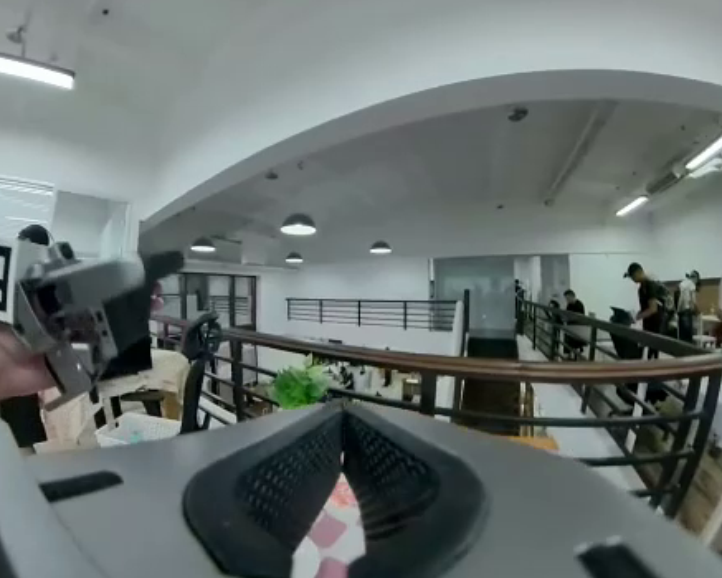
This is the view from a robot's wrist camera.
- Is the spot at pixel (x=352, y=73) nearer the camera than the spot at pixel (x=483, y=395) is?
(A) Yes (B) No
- (A)
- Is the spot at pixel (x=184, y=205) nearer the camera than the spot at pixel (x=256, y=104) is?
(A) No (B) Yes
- (A)
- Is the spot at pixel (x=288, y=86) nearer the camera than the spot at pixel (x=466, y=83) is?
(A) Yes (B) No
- (B)
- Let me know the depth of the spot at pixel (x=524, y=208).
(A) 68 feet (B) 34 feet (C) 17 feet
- (C)
